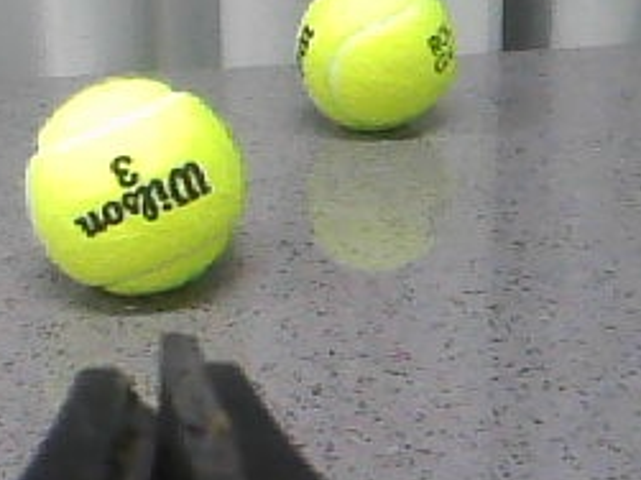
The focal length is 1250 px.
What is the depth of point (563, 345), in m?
0.349
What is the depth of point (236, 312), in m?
0.381
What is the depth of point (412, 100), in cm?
52.2
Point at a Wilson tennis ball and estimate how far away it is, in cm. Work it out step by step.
Pixel: (374, 34)
Opposite edges: (297, 49), (453, 49)
Apparent span = 453 - 297 = 156 px
Physical span ≈ 6.4 cm
Distance from the camera = focal length × physical span / apparent span = 1250 × 6.4 / 156 = 51.3 cm
